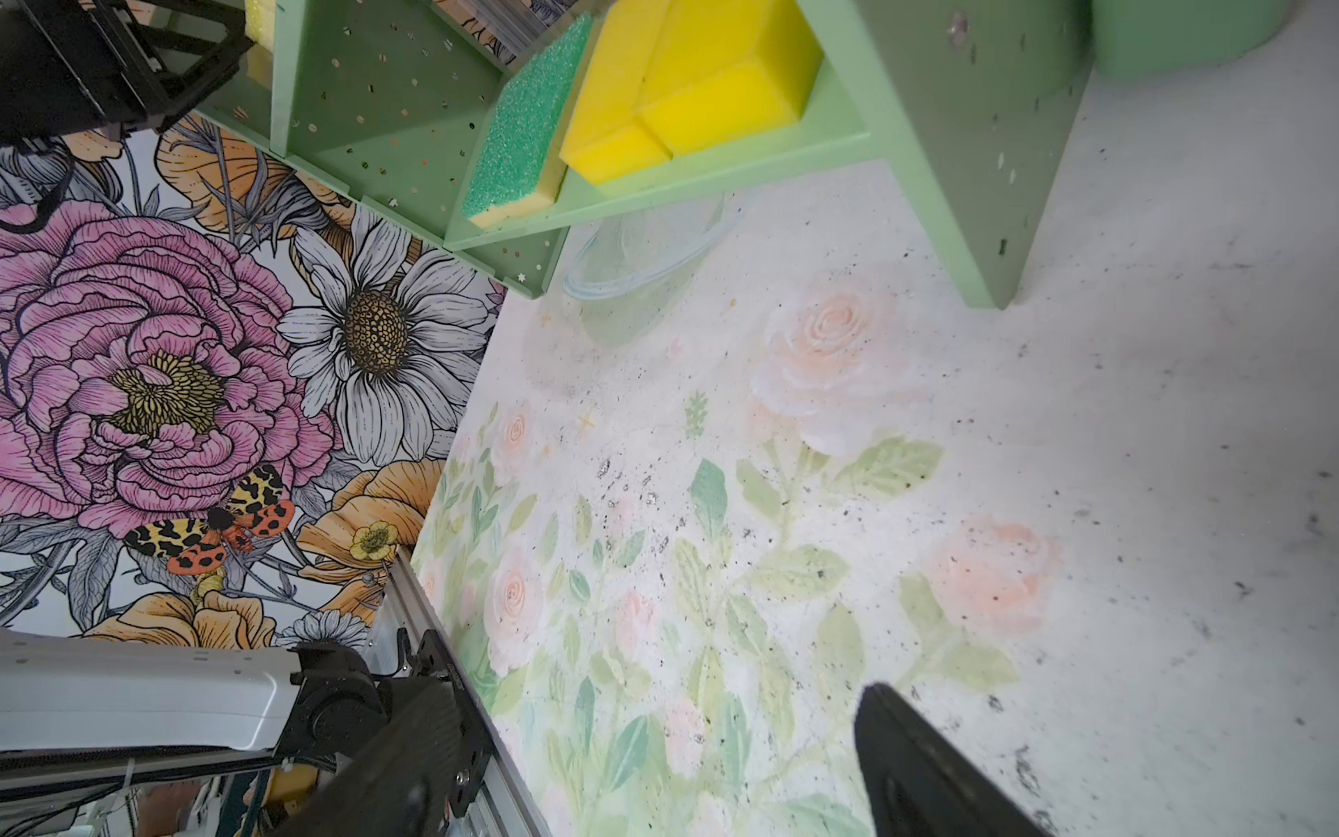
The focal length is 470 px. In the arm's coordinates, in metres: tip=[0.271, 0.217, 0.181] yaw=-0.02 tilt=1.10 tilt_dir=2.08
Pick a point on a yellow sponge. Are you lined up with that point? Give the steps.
Yellow sponge: pixel (736, 59)
Spot straight below the gripper: (927, 682)
Gap right in the picture ≈ 0.027 m (measured parallel to the ground, though from here the point appears left of the landing spot)
Gap up in the picture ≈ 0.184 m
Picture right, in the arm's axes = (cos(yaw), sin(yaw)) = (cos(-0.02), sin(-0.02)) = (1.000, -0.020)
Picture up, in the arm's axes = (-sin(yaw), cos(yaw)) = (0.020, 1.000)
Move = gap right × picture right + gap up × picture up = 0.027 × (1.000, -0.020) + 0.184 × (0.020, 1.000) = (0.031, 0.183) m
Goal = tip + move = (0.271, 0.217) + (0.031, 0.183) = (0.302, 0.400) m
Distance to move = √(0.031² + 0.183²) = 0.186 m
Lined up (within 0.02 m)? 0.186 ≥ 0.02, so no
